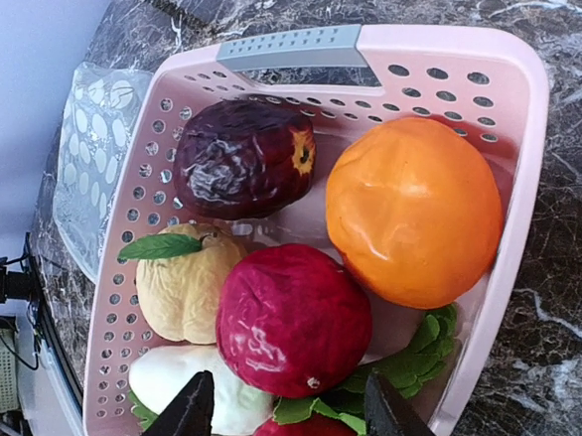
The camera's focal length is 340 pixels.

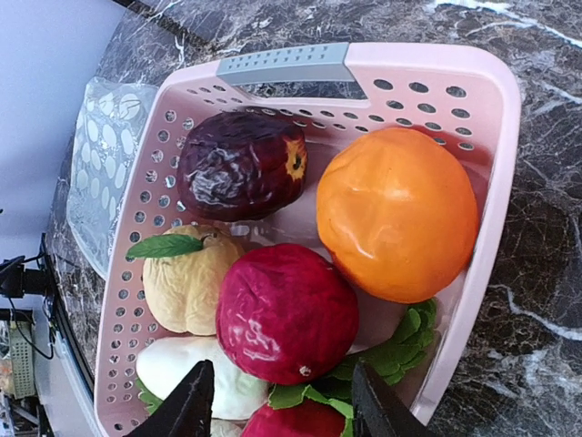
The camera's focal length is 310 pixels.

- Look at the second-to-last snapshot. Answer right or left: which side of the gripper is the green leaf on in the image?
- left
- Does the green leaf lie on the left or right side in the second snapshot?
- left
